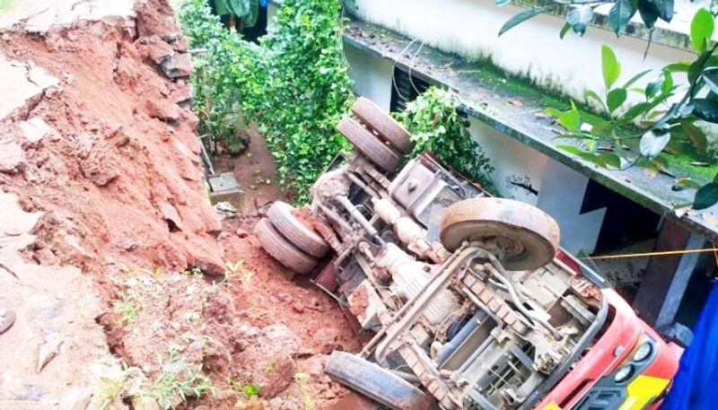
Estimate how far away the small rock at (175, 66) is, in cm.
506.2
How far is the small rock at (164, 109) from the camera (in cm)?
454.7
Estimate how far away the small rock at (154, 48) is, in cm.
491.8
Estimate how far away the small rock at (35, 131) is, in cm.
298.8
